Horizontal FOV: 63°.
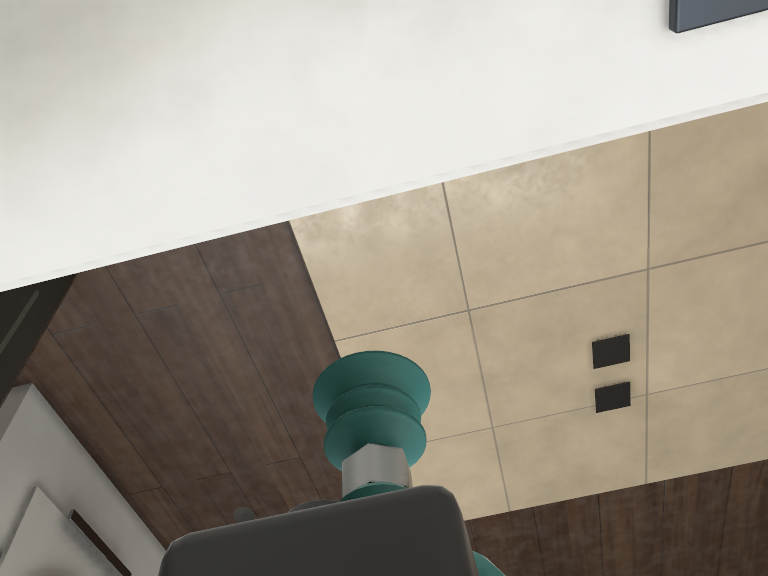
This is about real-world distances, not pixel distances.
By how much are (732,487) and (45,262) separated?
2.34 m

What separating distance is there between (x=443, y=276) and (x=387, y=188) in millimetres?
1128

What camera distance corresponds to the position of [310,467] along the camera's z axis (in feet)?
6.33

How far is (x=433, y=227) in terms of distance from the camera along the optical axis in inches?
56.81

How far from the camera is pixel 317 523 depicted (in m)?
0.06

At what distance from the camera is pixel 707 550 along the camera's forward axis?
2.36m

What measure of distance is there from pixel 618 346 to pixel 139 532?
1555 mm

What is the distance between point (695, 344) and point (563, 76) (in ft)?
5.19

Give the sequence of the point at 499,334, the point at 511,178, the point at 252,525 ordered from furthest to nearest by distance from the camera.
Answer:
the point at 499,334, the point at 511,178, the point at 252,525

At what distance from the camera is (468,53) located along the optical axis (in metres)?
0.33

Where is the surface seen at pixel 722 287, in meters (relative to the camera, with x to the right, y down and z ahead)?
(0.858, -0.001, 1.603)

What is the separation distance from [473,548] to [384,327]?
109.1cm

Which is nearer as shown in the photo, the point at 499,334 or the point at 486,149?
the point at 486,149

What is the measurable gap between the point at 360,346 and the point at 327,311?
5.60 inches

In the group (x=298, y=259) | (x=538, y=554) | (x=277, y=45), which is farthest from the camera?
(x=538, y=554)

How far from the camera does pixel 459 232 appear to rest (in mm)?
1455

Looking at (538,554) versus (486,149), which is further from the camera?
(538,554)

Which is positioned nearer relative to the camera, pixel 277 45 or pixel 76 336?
pixel 277 45

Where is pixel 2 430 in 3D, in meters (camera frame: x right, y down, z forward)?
(-0.922, 0.344, 1.528)

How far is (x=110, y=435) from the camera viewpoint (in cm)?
179.2

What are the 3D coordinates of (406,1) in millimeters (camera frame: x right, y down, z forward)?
(11, -143, 316)

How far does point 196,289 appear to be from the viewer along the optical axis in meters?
1.52

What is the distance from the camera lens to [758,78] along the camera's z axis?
35.1 cm
